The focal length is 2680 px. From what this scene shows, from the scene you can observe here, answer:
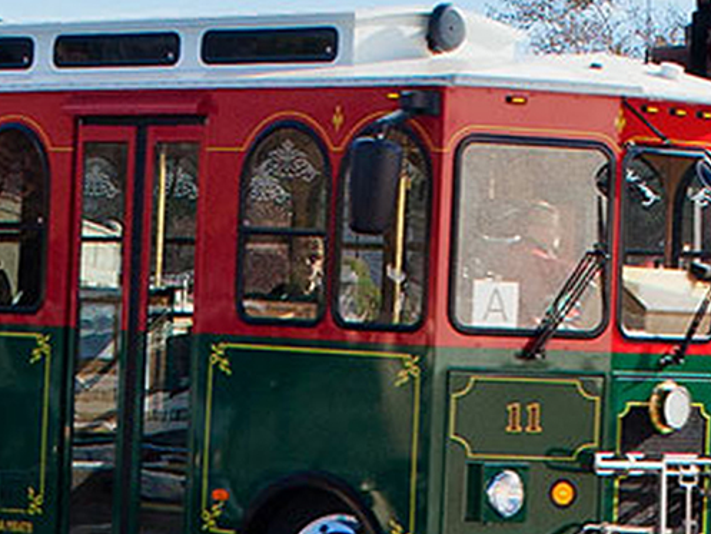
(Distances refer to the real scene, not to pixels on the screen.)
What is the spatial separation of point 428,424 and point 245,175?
5.33ft

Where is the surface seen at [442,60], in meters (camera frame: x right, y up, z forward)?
(0.41, 0.98, 12.77)

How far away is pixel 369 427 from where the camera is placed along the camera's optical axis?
497 inches

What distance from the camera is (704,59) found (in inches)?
662

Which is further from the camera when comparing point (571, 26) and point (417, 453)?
point (571, 26)

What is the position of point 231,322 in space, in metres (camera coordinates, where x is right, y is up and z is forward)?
(-0.60, -0.27, 13.16)

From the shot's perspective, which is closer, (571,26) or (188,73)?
(188,73)

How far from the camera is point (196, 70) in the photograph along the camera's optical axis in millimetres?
13439

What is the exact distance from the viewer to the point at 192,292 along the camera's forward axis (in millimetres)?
13326

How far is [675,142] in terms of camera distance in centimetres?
1305

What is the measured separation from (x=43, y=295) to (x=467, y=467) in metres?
2.65

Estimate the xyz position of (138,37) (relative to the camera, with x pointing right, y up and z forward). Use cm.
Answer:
(-111, 117, 1371)

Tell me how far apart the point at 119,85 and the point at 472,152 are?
2.10m

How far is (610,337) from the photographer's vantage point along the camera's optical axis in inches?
502

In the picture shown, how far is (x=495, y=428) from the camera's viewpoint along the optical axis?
12.5 meters

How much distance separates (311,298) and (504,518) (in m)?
1.43

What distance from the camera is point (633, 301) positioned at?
12.9 meters

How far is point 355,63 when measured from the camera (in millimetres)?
12865

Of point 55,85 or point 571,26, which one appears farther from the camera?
point 571,26

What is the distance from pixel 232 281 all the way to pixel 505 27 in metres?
1.83

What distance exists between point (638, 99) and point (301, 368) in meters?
2.08
